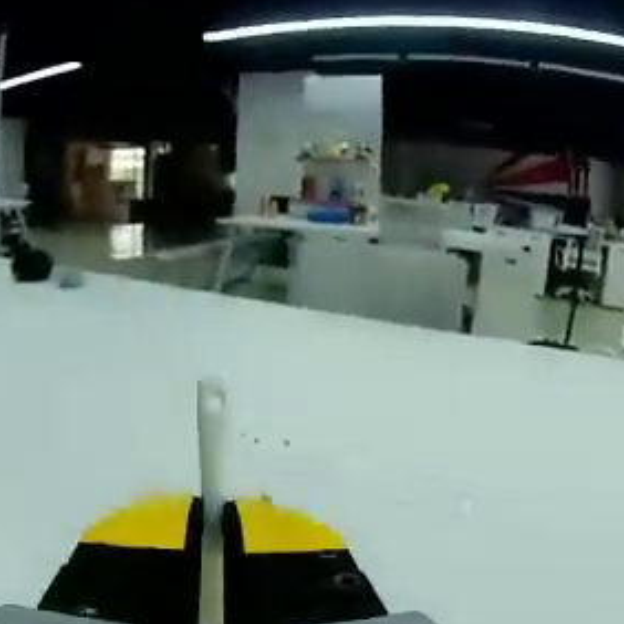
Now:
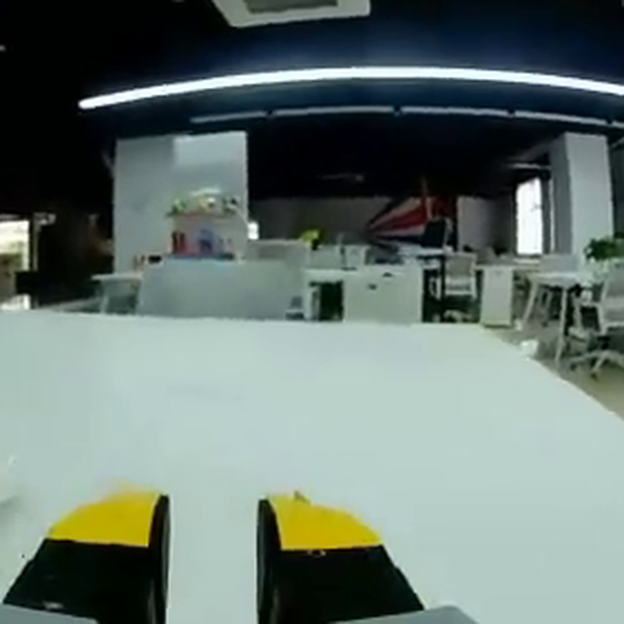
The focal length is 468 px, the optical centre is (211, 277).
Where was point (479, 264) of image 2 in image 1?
[605, 239]
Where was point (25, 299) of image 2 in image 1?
[138, 231]
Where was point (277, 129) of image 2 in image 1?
[414, 73]
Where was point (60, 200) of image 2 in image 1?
[180, 128]
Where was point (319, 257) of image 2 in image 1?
[450, 214]
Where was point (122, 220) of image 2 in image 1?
[245, 153]
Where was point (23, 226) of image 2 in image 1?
[138, 153]
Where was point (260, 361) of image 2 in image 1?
[466, 428]
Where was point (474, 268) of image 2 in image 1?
[601, 244]
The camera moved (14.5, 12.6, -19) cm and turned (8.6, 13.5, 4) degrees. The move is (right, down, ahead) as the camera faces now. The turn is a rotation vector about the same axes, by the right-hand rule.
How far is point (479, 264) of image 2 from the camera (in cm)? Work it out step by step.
In image 1: (605, 239)
Lens distortion: too large to triangulate
Depth: about 503.6 cm
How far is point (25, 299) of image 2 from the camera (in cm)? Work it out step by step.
In image 1: (138, 231)
Lens distortion: too large to triangulate
Depth: about 548.3 cm
